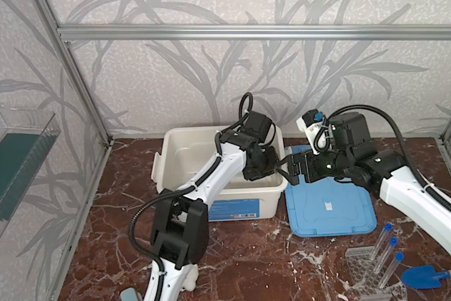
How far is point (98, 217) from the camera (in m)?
1.04
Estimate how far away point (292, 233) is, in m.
0.99
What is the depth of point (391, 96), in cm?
116.7
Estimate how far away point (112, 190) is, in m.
1.10
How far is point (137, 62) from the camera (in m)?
1.06
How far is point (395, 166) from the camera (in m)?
0.61
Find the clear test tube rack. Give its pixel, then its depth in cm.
(363, 279), 91.6 cm
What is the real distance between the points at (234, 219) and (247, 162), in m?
0.27
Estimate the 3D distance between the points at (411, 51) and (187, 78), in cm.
67.1
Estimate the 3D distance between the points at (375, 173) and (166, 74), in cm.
74.6
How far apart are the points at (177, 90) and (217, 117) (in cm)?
16.6
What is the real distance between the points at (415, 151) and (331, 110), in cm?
59.1
